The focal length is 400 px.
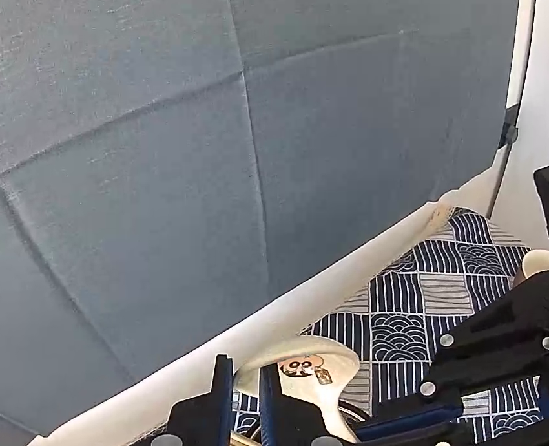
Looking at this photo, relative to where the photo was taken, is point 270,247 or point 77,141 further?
point 270,247

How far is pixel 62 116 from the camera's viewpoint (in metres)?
0.238

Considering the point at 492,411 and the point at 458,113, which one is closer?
the point at 492,411

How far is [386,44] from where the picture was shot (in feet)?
1.295

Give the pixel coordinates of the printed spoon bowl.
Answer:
[308, 366]

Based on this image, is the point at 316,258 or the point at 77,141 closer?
the point at 77,141

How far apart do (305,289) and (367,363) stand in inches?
5.33

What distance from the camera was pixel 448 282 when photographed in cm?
53.4

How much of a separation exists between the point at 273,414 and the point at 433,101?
521mm

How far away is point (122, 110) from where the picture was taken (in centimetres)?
26.5

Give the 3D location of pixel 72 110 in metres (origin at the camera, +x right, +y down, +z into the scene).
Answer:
(-0.136, -0.081, 0.241)

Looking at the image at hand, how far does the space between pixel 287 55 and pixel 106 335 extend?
12.46 inches

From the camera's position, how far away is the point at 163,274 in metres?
0.367

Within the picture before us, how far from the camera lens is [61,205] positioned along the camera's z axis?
0.875ft

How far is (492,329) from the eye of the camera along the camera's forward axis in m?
0.167

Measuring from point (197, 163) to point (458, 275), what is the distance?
0.417m

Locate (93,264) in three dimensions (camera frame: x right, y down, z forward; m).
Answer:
(-0.152, 0.033, 0.310)

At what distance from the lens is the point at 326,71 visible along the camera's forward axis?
0.364 m
